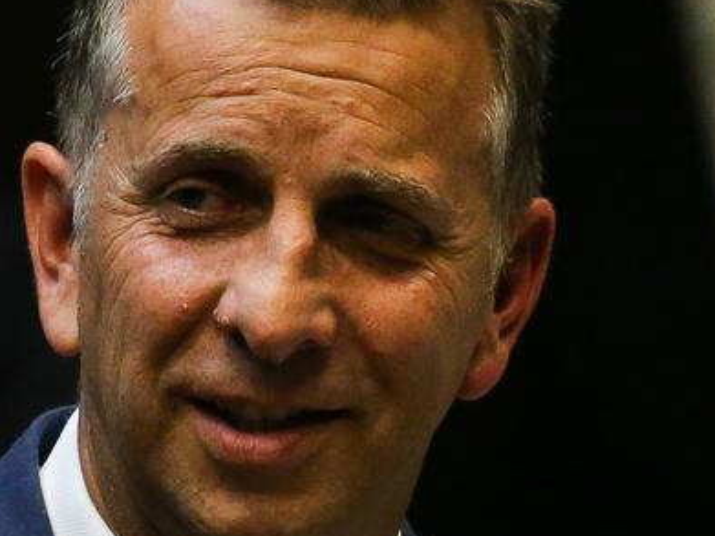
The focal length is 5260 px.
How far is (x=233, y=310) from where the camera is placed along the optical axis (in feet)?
16.5

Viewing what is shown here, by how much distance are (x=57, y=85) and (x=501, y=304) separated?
553 mm

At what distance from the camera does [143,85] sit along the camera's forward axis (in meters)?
5.29

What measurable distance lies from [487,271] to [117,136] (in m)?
0.46

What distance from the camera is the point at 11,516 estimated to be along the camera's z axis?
18.1ft

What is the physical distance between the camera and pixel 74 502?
18.2ft

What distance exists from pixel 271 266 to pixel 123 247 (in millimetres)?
295

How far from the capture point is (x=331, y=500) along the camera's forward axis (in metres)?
5.19

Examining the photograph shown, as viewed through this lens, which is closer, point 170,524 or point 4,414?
point 170,524

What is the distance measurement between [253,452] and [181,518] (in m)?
0.14

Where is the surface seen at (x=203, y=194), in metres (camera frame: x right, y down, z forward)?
(-0.15, -0.07, 5.17)

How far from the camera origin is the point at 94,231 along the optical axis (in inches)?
212

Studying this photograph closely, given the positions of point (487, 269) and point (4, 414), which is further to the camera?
point (4, 414)

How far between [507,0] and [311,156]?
47 centimetres

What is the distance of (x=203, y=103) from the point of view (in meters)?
5.17

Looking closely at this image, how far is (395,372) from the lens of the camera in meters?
5.25

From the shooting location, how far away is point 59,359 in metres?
9.17

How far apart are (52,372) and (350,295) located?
402cm

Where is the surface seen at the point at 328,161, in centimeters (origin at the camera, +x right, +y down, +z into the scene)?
(-3, -10, 513)

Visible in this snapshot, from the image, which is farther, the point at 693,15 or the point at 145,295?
the point at 693,15

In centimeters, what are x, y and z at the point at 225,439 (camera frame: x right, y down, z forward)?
(-13, 17, 509)
